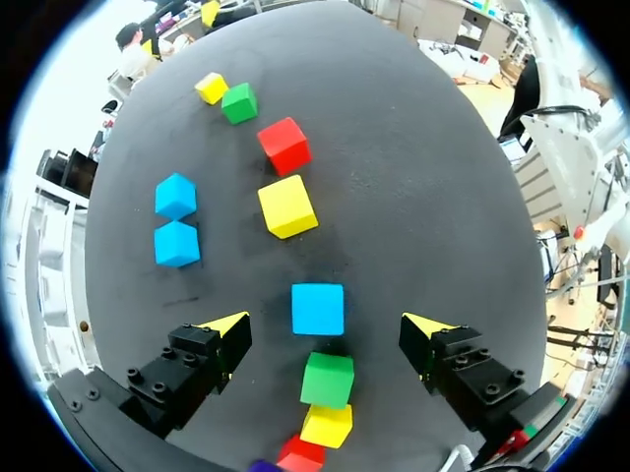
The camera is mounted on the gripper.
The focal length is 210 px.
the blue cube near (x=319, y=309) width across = 3.1 centimeters
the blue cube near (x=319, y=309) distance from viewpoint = 11.7 centimeters
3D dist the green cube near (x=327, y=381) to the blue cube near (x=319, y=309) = 4.9 centimeters
